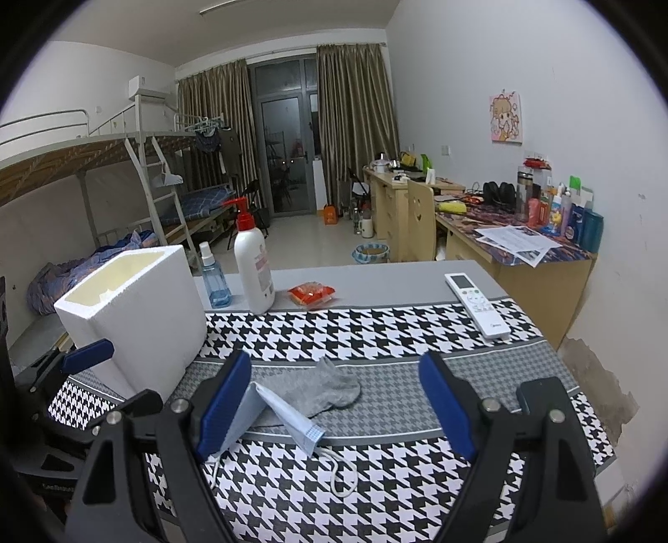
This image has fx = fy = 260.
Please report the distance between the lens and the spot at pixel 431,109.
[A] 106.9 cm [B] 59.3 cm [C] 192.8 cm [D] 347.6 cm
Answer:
[C] 192.8 cm
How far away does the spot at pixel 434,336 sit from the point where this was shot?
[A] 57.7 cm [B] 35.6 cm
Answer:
[B] 35.6 cm
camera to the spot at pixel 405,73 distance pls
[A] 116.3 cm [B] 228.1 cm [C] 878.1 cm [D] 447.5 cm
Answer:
[B] 228.1 cm
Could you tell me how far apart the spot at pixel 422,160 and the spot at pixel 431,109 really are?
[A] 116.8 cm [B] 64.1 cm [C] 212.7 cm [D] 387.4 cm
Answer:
[B] 64.1 cm
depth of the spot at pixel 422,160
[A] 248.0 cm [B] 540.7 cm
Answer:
[A] 248.0 cm
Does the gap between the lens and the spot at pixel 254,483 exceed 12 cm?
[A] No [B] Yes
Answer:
[B] Yes
